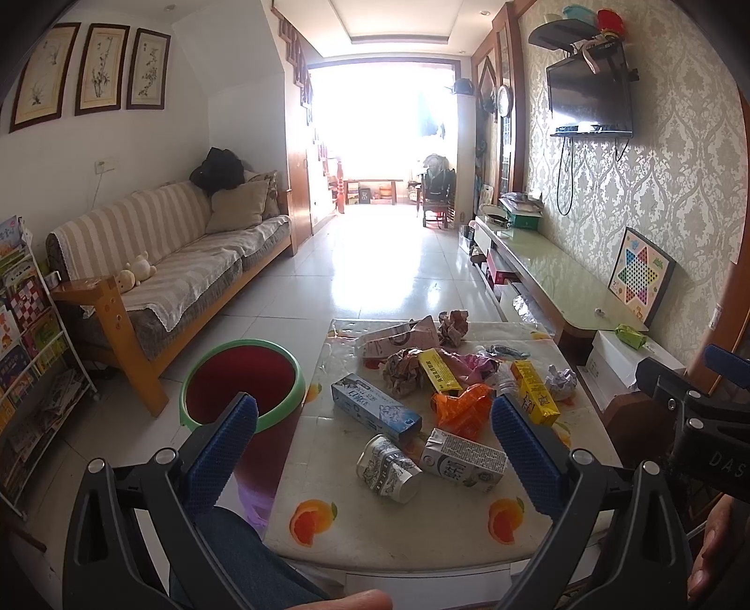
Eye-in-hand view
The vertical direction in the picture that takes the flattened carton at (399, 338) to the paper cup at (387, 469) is down.
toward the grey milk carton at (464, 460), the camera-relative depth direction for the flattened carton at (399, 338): closer
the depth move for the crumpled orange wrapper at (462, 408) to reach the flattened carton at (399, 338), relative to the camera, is farther
